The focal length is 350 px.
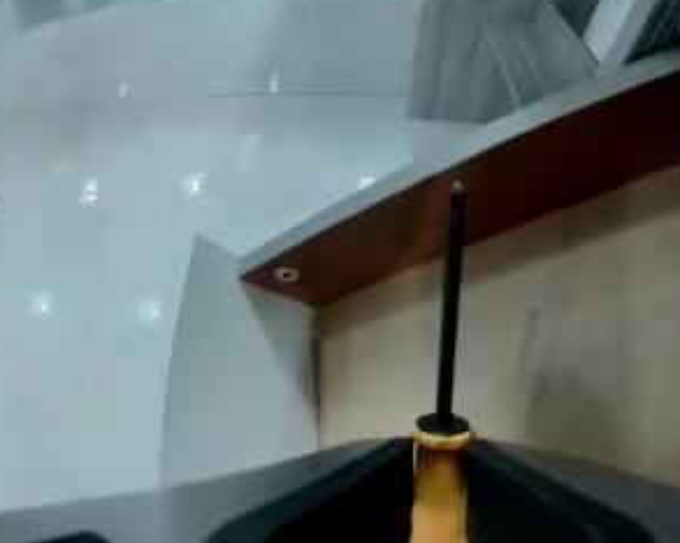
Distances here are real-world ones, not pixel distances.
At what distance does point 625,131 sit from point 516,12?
67.8 cm

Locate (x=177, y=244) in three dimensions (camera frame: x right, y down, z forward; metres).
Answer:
(-0.317, -0.051, 0.689)

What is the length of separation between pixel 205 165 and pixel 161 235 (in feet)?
0.61

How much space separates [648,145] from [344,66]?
2.758ft

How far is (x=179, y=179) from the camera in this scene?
0.77 metres

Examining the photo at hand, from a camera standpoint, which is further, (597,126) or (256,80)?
(256,80)

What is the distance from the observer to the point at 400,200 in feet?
0.44

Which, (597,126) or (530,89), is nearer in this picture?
(597,126)

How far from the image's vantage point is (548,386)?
11.4cm

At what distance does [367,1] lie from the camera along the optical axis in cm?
64.8

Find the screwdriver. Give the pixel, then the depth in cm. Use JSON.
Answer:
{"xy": [446, 388], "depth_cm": 10.0}

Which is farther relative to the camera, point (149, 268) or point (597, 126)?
point (149, 268)

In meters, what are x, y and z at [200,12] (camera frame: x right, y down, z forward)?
(-0.344, -0.565, 0.695)

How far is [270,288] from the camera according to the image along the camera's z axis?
196 millimetres

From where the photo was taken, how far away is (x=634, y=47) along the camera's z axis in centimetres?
7.5

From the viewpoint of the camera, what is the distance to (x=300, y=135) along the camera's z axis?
2.630 ft

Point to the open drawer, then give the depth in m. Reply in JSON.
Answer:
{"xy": [613, 328], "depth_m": 0.102}

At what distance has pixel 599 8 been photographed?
47.0 cm

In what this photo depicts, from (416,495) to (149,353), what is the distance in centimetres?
61.2
